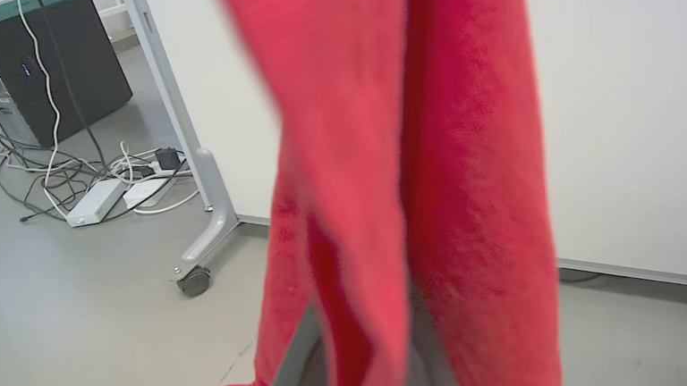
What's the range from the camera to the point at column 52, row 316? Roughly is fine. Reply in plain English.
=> The camera is 0.92 m from the point at column 52, row 316.
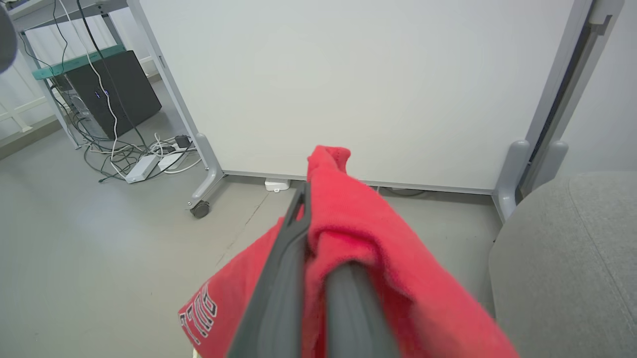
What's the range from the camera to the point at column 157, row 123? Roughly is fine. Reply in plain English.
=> The camera is 1.69 m from the point at column 157, row 123.
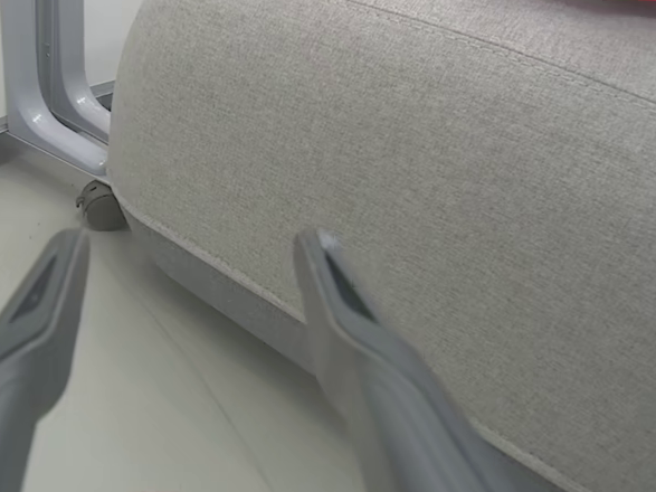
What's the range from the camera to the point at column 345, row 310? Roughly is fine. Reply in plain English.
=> The camera is 0.08 m from the point at column 345, row 310.
